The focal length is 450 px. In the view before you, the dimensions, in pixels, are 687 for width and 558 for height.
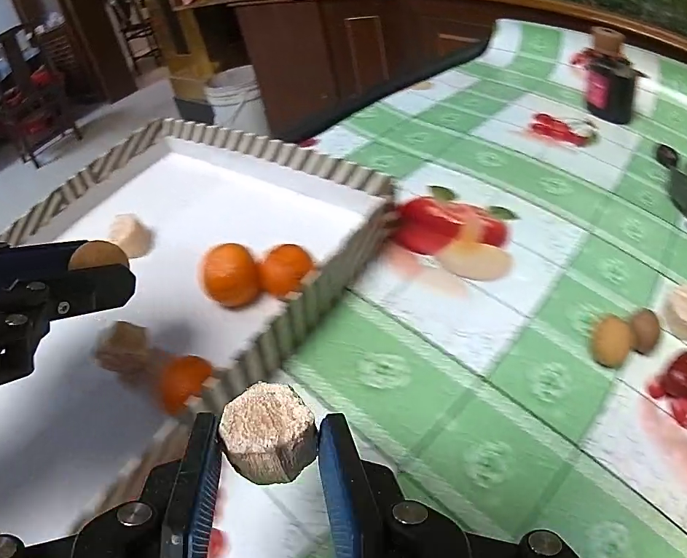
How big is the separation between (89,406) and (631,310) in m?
0.301

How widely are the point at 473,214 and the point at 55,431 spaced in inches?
11.16

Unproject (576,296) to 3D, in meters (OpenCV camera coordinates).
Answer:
(0.133, 0.007, 0.231)

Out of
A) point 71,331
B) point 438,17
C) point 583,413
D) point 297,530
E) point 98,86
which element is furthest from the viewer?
point 98,86

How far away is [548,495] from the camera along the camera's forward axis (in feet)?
0.516

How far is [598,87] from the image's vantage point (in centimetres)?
37.0

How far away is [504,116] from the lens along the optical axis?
1.285ft

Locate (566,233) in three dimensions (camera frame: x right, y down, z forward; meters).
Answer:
(0.147, -0.031, 0.268)

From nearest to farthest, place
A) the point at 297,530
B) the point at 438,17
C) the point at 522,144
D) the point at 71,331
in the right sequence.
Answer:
the point at 297,530
the point at 71,331
the point at 522,144
the point at 438,17

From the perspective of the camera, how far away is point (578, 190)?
30.0cm

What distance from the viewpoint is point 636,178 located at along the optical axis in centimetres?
30.8

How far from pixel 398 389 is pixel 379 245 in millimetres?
98

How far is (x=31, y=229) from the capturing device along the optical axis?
0.273 meters

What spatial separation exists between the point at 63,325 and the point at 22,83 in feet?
9.514

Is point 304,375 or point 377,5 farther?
point 377,5

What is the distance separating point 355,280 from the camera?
25.7cm

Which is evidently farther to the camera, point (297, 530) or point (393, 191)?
point (393, 191)

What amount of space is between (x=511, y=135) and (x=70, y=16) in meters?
3.656

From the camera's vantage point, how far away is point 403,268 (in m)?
0.260

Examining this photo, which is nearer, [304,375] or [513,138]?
[304,375]

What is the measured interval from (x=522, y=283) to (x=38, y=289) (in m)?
0.236

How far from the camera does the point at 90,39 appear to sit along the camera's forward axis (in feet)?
9.051

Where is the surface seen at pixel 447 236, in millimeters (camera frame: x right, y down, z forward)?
(66, -27, 276)
